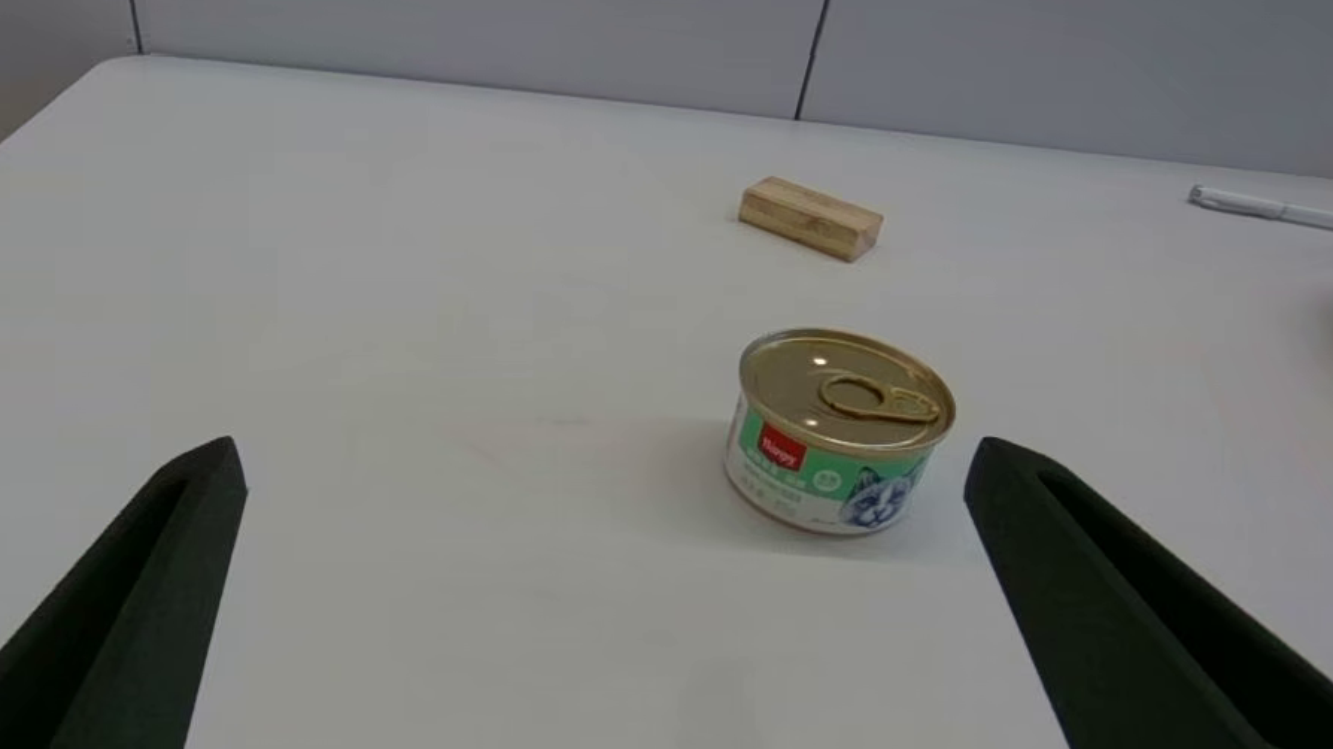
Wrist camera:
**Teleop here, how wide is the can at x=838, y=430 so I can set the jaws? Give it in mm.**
Approx. 62 millimeters.

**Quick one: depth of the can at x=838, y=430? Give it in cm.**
Approx. 28.8 centimeters.

